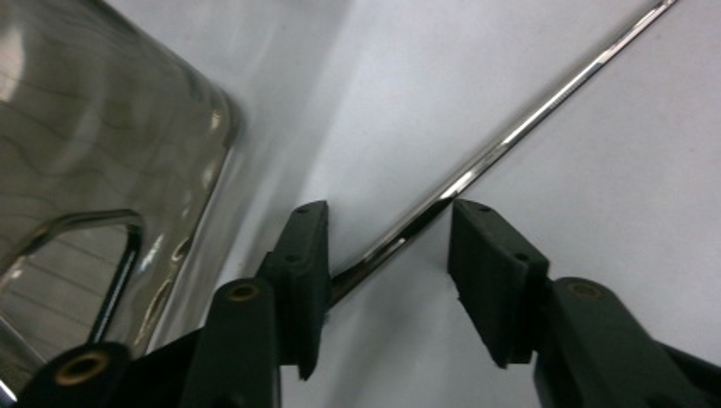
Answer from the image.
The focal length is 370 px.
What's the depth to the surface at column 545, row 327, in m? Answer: About 0.068 m.
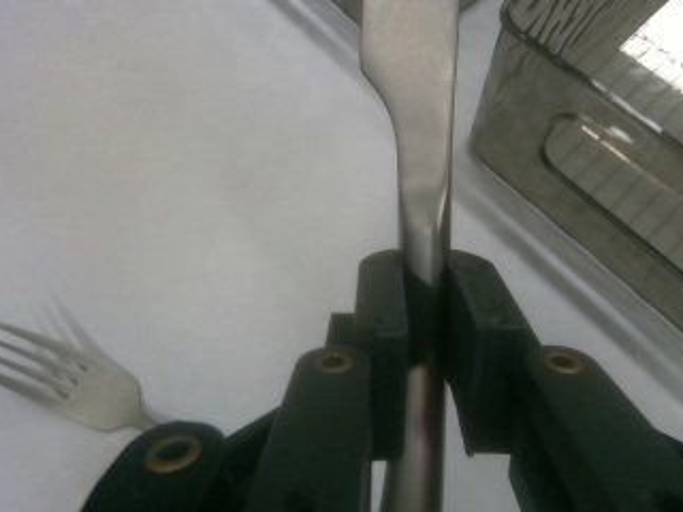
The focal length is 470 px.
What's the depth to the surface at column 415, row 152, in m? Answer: About 0.082 m.
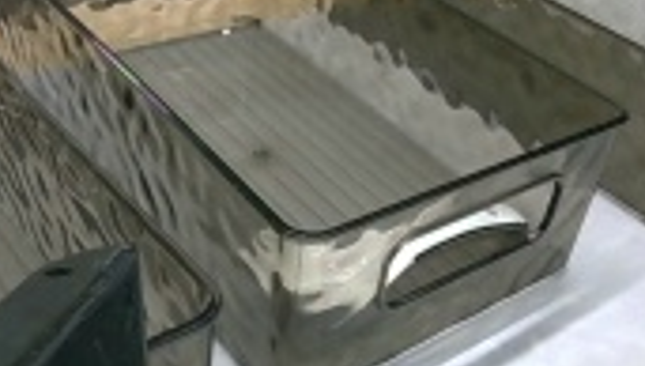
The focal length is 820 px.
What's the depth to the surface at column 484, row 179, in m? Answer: About 0.256 m.
